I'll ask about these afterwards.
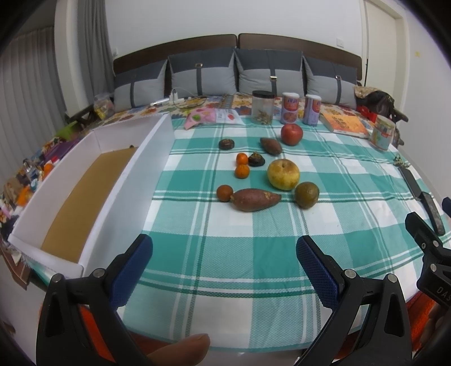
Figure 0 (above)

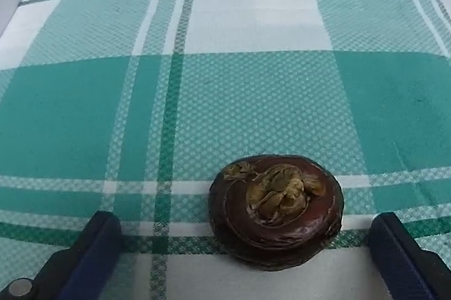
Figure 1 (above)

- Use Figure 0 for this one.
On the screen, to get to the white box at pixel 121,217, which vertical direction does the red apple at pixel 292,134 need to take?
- down
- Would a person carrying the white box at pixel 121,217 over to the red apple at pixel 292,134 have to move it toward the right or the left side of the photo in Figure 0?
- right
